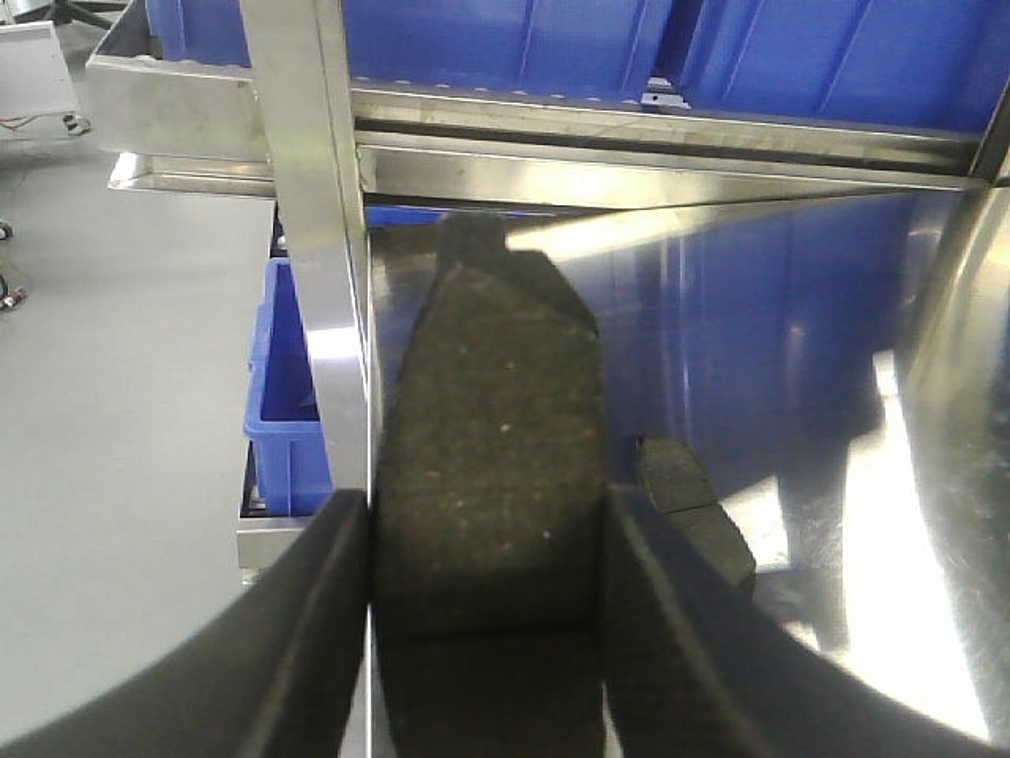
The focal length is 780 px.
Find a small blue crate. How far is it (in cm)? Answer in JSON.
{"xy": [292, 458], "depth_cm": 86.3}
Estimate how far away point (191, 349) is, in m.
1.679
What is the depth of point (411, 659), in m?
0.109
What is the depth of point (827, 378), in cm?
49.2
